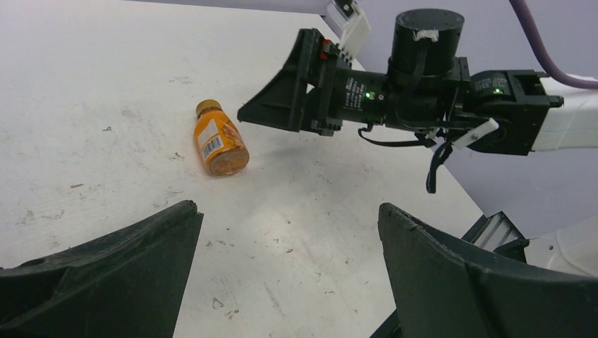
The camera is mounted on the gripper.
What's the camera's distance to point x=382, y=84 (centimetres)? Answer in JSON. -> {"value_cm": 30.7}
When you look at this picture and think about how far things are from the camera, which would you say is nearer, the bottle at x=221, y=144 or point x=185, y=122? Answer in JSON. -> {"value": "bottle at x=221, y=144"}
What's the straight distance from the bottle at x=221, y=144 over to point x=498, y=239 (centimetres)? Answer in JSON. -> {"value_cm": 64.8}
